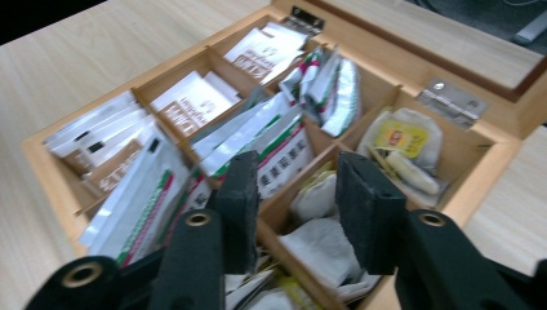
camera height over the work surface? It's 21.8 centimeters up.
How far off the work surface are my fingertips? The drop is 12.0 centimeters.
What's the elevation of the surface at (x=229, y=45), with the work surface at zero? Its height is 6.6 centimeters.
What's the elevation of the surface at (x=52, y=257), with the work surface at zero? Its height is 0.0 centimeters.
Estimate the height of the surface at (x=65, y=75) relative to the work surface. It's 0.0 centimeters up.
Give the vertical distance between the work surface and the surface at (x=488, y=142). It's 7.2 centimeters up.
